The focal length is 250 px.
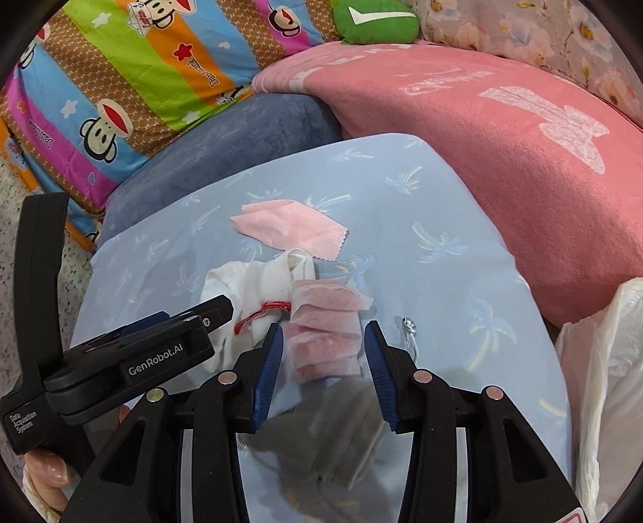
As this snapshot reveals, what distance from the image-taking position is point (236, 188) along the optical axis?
32.0 centimetres

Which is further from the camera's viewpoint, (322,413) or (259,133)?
(259,133)

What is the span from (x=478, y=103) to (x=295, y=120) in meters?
0.433

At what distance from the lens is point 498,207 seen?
0.264 metres

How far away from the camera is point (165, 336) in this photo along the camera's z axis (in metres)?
0.083

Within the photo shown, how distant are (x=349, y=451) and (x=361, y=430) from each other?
1.3 centimetres

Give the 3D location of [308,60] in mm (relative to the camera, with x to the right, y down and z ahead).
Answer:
(-47, -692, 603)

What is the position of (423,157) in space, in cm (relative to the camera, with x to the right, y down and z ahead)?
(12.0, -13.5, 25.9)

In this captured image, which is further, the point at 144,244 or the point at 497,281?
the point at 144,244

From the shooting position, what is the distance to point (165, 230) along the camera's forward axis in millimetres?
322

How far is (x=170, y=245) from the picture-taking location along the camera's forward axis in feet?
0.966

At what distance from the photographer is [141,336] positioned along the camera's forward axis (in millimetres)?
79

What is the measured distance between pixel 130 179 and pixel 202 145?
13.40 inches

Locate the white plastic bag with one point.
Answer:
[603, 382]

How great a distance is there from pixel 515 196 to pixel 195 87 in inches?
36.00

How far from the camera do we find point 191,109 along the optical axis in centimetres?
63.7

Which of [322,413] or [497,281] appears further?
[497,281]

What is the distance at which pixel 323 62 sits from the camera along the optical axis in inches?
21.18
